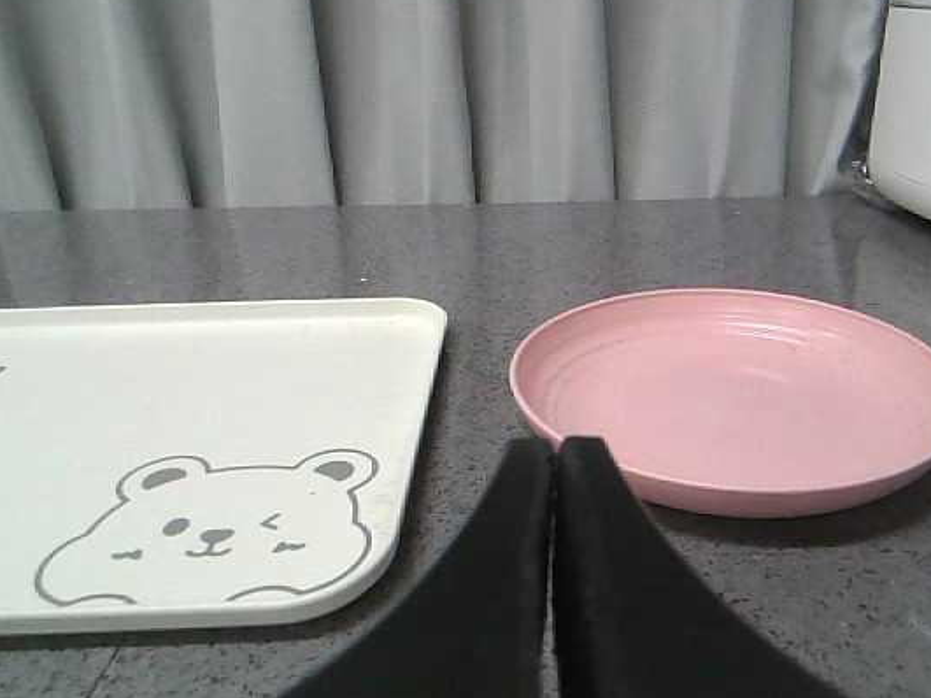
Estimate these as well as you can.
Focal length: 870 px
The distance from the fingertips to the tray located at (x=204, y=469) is 0.294 metres.
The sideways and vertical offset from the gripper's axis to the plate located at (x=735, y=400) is 0.087 metres to the right and 0.128 metres down.
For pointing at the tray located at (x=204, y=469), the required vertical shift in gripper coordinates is down.
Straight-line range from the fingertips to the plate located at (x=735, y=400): 0.305 metres.
